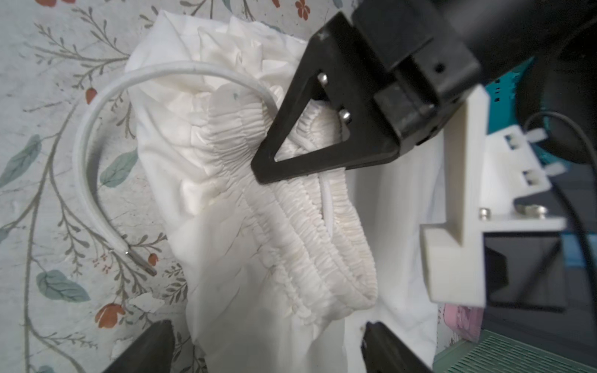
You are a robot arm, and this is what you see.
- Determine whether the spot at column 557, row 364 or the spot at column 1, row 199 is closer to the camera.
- the spot at column 1, row 199
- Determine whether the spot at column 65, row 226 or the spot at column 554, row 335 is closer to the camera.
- the spot at column 65, row 226
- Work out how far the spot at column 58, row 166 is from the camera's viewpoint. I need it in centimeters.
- 11.2 cm
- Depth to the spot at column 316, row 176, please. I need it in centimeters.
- 13.7 cm
